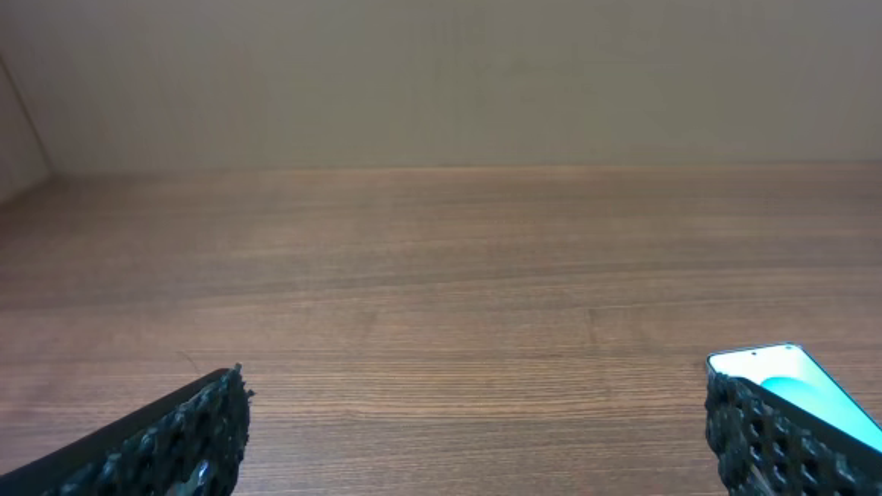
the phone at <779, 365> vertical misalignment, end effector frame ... down by 6.0 in
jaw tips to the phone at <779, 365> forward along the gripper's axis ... 6.9 in
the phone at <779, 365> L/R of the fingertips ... right
